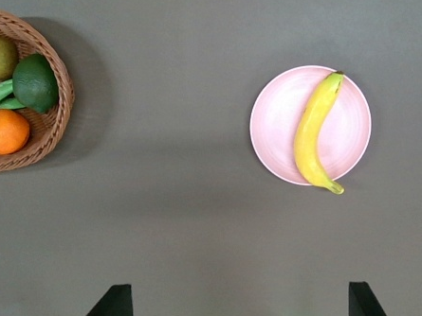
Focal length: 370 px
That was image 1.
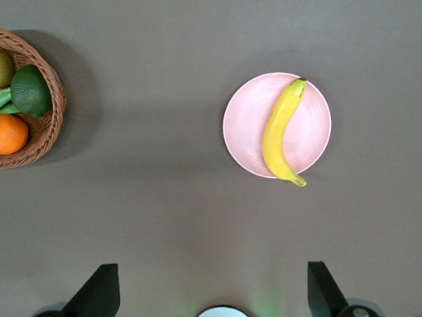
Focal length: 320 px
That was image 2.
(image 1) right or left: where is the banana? Right.
